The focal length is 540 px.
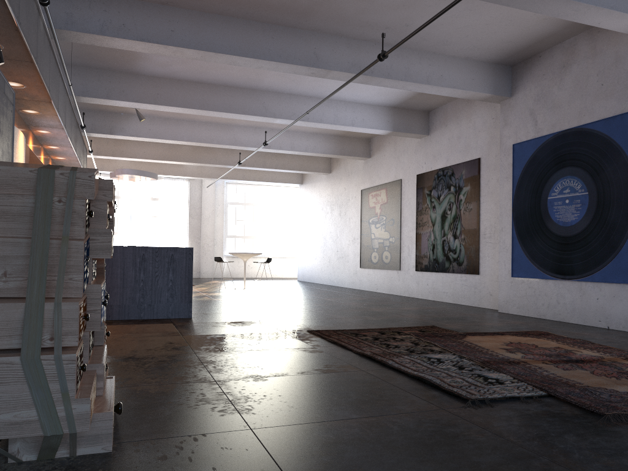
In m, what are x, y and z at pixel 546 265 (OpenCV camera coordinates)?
(3.05, 0.27, 7.91)

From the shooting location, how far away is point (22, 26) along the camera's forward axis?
15.2 ft

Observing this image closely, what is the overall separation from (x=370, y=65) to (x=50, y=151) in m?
6.51

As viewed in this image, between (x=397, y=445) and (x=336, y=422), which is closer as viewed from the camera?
(x=397, y=445)

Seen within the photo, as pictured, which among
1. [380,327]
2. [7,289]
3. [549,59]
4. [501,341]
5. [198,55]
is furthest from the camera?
[549,59]

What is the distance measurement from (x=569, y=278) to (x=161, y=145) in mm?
11519

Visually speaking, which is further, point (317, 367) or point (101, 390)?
point (317, 367)

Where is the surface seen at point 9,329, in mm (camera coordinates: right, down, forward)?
(-1249, 311, 2071)

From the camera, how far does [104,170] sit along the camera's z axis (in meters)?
17.1

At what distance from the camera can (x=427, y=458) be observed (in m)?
2.31

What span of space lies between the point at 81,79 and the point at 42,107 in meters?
2.40

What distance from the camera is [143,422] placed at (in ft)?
9.00

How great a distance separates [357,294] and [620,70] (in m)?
7.51

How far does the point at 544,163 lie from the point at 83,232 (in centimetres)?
708

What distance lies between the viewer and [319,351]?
4924mm

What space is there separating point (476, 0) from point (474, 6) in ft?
0.52

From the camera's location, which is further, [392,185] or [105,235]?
[392,185]

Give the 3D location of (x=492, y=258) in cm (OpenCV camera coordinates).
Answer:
(270, 19, 945)

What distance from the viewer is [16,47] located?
16.2 ft

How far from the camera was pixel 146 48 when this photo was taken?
6897mm

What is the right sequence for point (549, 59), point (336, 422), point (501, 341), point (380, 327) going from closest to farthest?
1. point (336, 422)
2. point (501, 341)
3. point (380, 327)
4. point (549, 59)

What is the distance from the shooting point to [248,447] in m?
2.41

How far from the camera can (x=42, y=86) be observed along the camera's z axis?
6.06 metres
